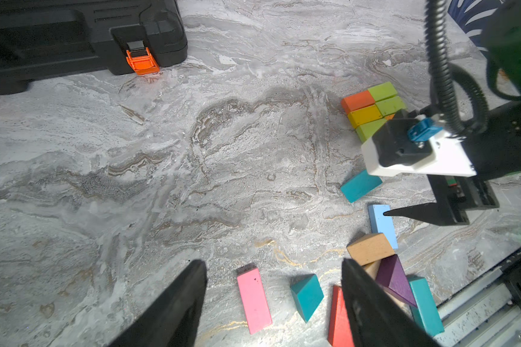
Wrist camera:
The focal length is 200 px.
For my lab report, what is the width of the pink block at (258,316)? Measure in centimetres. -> Best guess: 2.8 cm.
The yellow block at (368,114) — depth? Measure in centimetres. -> Around 37.5 cm.
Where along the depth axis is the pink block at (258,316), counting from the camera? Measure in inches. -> 9.7 in, roughly.
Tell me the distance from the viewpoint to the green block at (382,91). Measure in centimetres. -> Around 39.9 cm.
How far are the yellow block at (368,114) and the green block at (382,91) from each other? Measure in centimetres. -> Looks like 6.5 cm.
